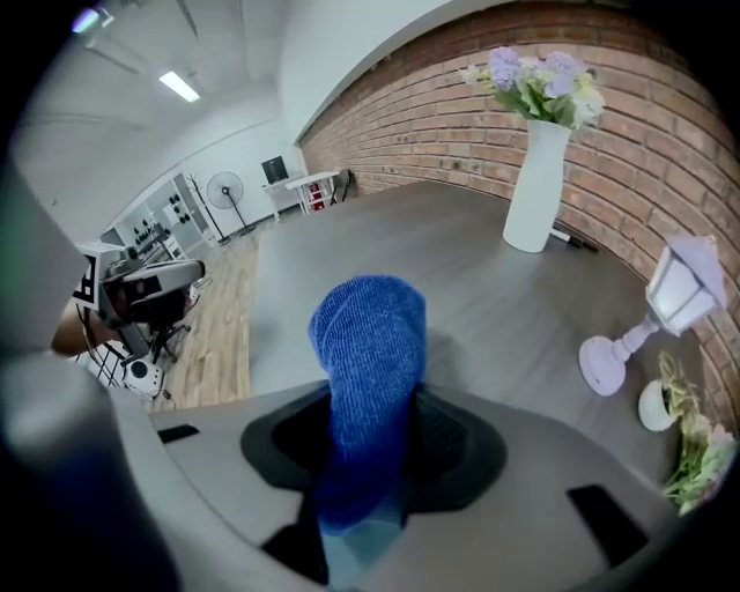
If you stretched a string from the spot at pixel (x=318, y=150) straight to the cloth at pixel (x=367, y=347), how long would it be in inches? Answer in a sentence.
They're about 116.7 inches apart.
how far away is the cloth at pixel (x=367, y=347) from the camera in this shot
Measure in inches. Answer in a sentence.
It's about 3.3 inches away.
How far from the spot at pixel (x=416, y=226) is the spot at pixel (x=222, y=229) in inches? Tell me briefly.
194.3 inches or so.
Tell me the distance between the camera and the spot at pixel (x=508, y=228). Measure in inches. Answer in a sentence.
Its depth is about 11.2 inches.
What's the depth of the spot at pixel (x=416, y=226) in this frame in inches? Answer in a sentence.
The depth is 15.2 inches.
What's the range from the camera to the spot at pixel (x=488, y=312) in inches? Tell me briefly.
Around 7.7 inches.
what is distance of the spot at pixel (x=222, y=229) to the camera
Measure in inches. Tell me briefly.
Approximately 129.2 inches.
